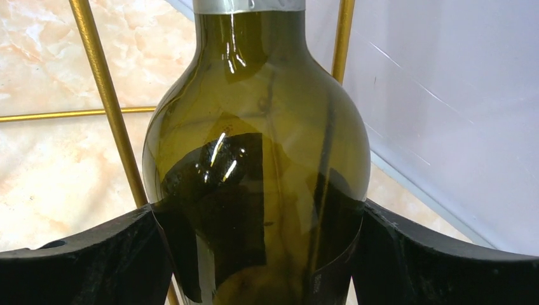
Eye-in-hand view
Q: From the wrist camera view, how far is the bottle at pixel (257, 155) from the fingertips? (in centimetres) No need to be exact.
A: 8 cm.
